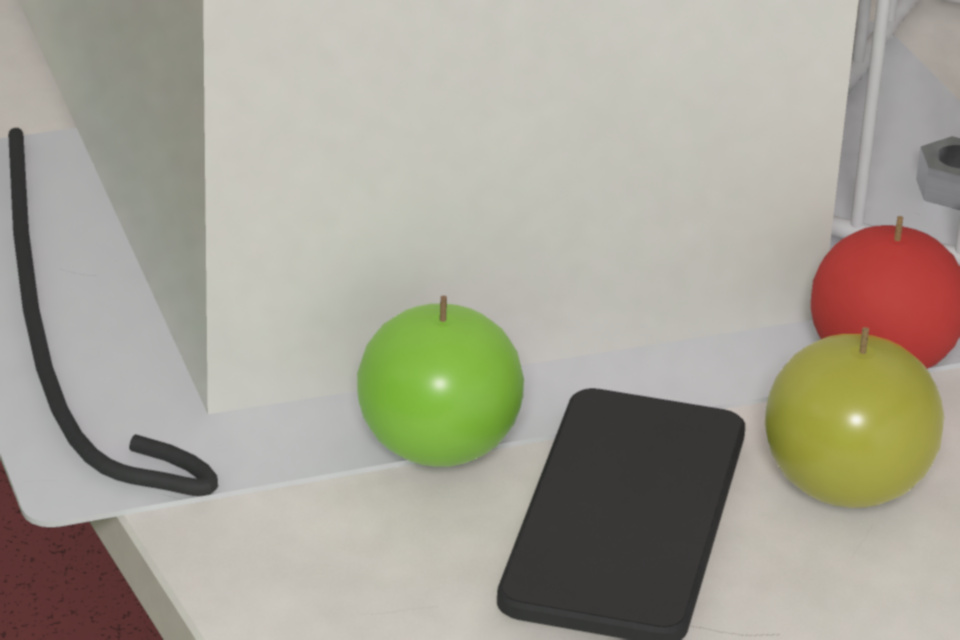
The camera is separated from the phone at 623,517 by 115.0 centimeters.
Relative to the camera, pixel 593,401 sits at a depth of 121.3 centimeters.
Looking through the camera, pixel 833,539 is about 116.2 centimeters away.
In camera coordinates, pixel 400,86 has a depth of 116.0 centimeters.
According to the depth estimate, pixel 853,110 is 143.6 centimeters from the camera.
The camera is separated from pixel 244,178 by 115.9 centimeters.
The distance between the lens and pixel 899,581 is 114.2 centimeters.
